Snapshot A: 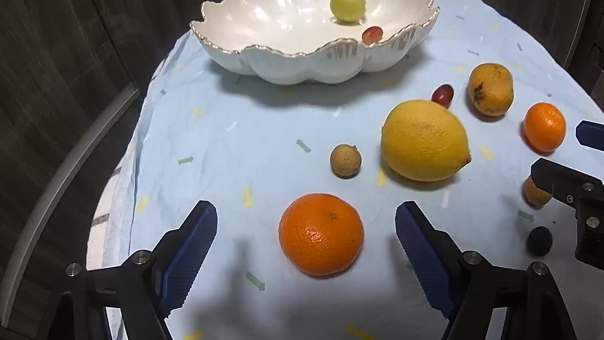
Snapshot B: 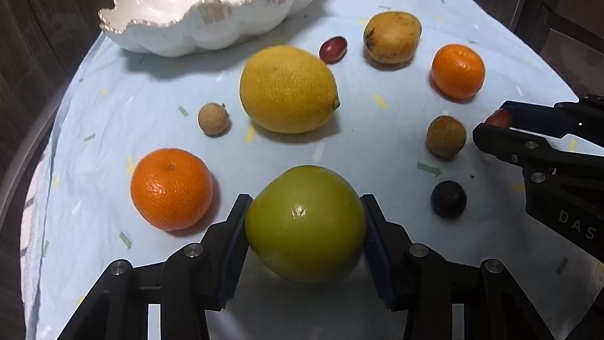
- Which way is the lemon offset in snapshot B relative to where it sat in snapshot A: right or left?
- Left
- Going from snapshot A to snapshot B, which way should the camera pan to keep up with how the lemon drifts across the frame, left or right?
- Left
